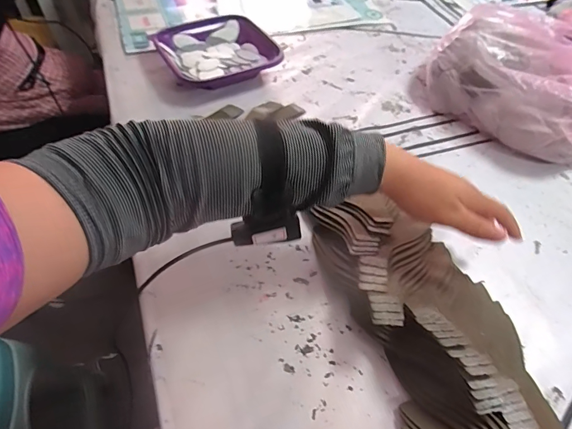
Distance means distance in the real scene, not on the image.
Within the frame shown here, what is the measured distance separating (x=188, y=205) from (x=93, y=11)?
778 mm

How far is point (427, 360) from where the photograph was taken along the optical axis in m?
0.331

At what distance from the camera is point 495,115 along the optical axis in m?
0.590

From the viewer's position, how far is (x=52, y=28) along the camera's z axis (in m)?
1.165

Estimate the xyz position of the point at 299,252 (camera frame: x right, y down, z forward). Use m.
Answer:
(0.017, 0.047, 0.456)

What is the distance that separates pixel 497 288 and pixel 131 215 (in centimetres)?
40.4

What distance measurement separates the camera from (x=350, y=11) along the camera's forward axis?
88.2 centimetres

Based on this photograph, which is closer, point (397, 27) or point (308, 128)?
point (308, 128)

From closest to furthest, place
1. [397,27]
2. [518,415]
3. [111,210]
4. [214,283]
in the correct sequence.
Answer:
[111,210] → [518,415] → [214,283] → [397,27]

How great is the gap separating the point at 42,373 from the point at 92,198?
1.069 meters

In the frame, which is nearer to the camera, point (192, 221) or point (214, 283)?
point (192, 221)

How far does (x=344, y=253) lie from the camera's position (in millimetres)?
434

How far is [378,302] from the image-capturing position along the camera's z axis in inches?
13.97

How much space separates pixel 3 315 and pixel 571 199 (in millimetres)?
658

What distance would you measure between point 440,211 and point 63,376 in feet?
3.784

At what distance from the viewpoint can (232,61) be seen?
682 millimetres

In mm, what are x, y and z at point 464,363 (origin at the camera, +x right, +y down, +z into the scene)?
(151, 127, 310)

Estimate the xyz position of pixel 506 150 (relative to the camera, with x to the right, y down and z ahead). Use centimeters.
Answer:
(34.2, -9.6, 59.9)

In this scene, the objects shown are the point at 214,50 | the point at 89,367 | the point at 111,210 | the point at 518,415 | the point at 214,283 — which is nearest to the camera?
the point at 111,210

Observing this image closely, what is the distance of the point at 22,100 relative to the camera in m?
0.848

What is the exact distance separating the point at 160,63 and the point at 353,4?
1.552ft

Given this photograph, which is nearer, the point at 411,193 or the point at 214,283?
the point at 411,193

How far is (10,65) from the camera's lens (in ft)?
2.745
